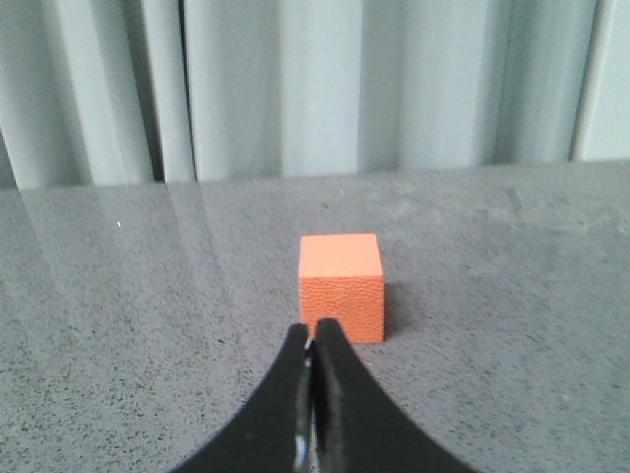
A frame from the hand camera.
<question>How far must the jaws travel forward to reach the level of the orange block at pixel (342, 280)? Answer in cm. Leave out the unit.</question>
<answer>20.3</answer>
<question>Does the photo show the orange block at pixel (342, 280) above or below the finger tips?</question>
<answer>above</answer>
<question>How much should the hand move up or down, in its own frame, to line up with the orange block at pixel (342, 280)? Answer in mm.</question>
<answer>down by 83</answer>
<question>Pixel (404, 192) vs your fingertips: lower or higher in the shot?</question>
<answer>higher</answer>
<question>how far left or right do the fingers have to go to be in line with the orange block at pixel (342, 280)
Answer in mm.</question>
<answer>right by 19</answer>
